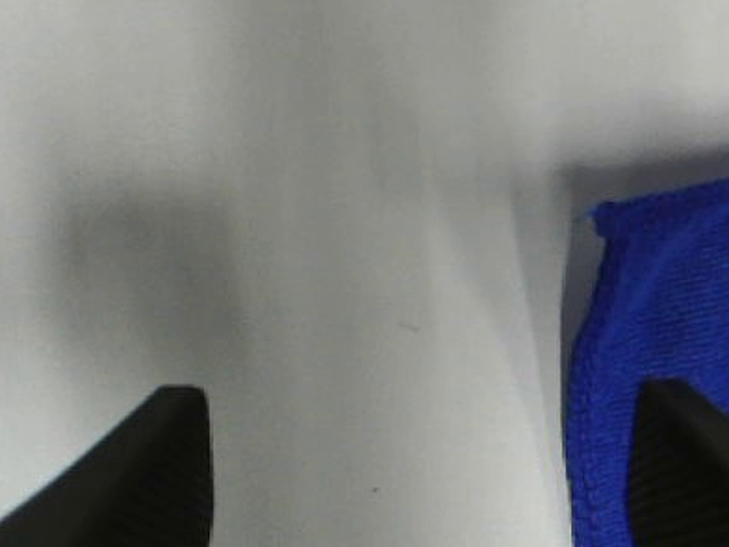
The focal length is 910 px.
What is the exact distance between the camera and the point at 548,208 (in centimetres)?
16.3

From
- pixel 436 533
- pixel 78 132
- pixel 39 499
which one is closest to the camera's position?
pixel 39 499

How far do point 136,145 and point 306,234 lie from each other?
32 millimetres

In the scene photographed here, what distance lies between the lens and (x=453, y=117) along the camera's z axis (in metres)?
0.157

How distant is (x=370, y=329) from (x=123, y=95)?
58 mm

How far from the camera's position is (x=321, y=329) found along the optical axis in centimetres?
16.4

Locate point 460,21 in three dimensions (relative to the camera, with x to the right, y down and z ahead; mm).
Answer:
(16, -43, 154)

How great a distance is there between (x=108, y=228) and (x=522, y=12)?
3.12 inches

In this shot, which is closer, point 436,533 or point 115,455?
point 115,455

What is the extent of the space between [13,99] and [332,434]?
3.10 inches

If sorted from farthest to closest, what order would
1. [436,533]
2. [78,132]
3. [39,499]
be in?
[436,533] → [78,132] → [39,499]

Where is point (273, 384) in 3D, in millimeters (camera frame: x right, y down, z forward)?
(-16, 20, 166)

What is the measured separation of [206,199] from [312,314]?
2.7 centimetres

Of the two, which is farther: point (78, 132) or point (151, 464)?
point (78, 132)

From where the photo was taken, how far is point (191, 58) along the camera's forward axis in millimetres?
150

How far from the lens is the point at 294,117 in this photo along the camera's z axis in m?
0.154

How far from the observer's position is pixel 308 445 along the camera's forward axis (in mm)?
169

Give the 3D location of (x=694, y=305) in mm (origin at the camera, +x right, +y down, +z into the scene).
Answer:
(60, 6, 165)

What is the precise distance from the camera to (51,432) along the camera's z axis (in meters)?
0.163

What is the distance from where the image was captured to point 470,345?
168 millimetres

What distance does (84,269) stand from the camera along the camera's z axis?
6.17 inches

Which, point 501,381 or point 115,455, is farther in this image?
point 501,381

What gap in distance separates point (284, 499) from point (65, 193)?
0.067 m
